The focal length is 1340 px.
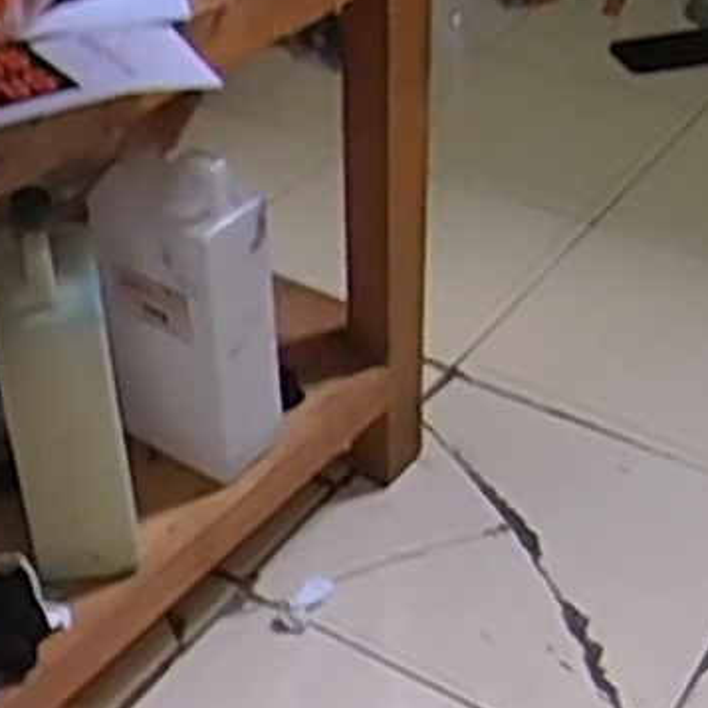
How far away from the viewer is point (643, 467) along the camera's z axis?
1075mm

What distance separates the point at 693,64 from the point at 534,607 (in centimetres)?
98.7

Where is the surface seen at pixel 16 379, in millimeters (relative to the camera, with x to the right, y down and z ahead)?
(-181, 14, 708)

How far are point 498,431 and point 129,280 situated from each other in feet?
1.393

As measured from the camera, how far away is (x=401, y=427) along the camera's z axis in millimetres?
1016

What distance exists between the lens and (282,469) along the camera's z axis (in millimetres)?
904

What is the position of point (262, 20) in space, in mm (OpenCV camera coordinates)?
(-48, -176, 699)

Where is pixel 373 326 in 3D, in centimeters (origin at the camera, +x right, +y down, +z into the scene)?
(1.4, -2.0, 96.2)

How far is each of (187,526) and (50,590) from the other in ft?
0.296

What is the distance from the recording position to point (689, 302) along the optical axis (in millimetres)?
1334

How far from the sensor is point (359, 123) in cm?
87.9

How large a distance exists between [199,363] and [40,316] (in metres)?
0.144

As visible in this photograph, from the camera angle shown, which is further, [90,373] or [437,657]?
[437,657]

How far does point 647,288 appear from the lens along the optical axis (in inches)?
53.01

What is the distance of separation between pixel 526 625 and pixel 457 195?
1.905 ft

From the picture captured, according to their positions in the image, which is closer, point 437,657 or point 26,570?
point 26,570

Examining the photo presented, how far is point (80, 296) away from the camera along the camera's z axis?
0.687m

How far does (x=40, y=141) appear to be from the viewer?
602 millimetres

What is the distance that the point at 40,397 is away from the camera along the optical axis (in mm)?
716

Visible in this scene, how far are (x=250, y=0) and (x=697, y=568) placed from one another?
62.5 centimetres
